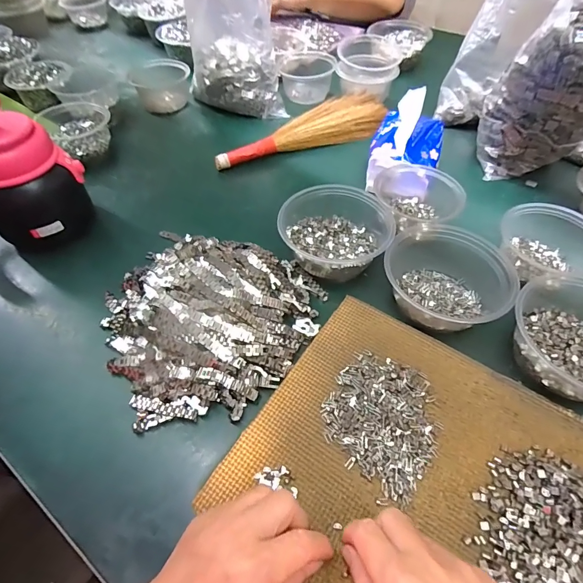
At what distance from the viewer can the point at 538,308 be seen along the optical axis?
1.323ft

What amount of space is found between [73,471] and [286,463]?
18.9 cm

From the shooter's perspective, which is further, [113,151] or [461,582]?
[113,151]

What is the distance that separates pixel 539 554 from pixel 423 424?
0.117 m

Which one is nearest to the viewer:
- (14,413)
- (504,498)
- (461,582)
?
(461,582)

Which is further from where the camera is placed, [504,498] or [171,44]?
[171,44]

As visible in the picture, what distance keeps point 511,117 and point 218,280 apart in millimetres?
489

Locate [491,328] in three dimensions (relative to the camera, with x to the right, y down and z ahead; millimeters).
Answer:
(218, 40, 400)

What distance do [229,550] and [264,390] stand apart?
0.510 ft

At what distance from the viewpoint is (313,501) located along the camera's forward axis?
0.994 ft

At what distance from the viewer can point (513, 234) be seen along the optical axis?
1.579ft

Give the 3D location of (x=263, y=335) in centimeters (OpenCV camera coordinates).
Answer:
(-2.9, 4.6, 37.8)

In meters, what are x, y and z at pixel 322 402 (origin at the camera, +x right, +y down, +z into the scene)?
(0.030, 0.107, 0.354)

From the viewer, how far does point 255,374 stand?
1.202 feet

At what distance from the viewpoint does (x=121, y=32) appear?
3.103ft

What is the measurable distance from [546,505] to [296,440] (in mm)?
207

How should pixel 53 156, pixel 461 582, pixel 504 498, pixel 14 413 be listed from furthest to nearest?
pixel 53 156 → pixel 14 413 → pixel 504 498 → pixel 461 582

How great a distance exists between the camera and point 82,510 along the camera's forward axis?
310mm

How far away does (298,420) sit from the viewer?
34.6 cm

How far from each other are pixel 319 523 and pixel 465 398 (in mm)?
181

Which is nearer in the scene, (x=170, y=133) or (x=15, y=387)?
(x=15, y=387)

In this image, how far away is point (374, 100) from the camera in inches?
25.50

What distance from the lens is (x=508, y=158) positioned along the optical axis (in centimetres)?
56.6
